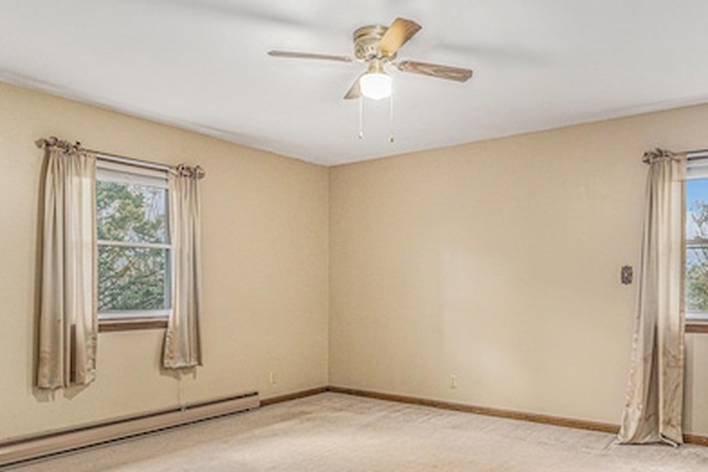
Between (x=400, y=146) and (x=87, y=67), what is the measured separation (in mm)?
2795

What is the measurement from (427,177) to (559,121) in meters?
1.48

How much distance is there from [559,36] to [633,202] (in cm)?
179

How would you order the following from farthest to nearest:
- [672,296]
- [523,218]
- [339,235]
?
[339,235] → [523,218] → [672,296]

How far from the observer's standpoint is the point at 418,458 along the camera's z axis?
367 cm

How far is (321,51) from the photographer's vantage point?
3.42 meters

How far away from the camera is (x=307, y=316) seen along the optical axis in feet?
20.0

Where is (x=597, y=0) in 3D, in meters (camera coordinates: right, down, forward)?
(1.20, -1.14, 2.66)

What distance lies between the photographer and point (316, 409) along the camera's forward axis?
17.5 ft

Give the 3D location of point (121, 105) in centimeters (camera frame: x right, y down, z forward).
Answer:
(-174, -97, 454)

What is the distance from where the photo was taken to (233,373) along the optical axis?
5.31 m

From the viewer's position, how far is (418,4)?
110 inches

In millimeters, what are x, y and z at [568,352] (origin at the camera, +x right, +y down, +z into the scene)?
(1855, 1000, 4422)

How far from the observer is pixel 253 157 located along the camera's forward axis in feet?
18.7

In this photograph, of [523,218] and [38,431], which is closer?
[38,431]

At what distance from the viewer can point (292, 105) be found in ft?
14.3

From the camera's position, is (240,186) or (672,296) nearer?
(672,296)

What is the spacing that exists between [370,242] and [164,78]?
9.06 ft

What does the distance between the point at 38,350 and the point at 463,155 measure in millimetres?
3854

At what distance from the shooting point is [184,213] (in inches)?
196

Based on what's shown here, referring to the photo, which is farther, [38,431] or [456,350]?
[456,350]

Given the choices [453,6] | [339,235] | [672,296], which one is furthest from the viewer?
[339,235]

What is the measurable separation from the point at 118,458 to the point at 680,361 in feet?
13.6
